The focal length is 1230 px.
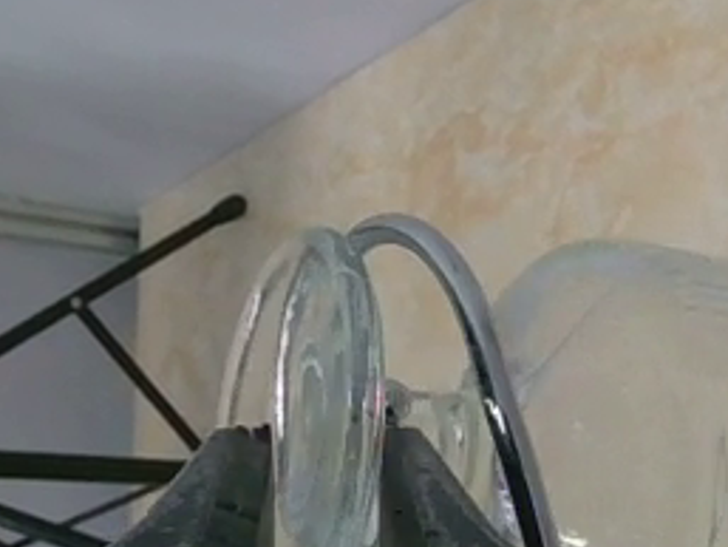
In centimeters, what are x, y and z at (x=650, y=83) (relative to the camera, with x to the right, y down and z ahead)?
(13.8, -9.1, 59.1)

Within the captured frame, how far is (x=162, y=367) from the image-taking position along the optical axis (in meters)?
1.013

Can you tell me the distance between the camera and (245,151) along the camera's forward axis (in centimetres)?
93.9

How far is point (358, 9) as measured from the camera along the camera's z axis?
742 mm

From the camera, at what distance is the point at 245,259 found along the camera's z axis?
0.916m

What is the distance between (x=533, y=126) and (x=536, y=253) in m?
0.071

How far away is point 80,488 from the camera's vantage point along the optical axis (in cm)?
104.7

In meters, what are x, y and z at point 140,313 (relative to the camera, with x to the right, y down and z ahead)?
(-0.194, 0.034, 1.064)

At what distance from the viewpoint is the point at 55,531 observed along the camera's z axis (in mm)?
714

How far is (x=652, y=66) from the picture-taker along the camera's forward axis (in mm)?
590

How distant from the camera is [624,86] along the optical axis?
1.987ft

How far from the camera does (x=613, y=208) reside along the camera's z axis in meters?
0.600

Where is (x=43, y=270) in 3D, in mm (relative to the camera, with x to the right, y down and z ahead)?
(-283, -3, 1081)

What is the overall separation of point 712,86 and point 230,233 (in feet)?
1.528
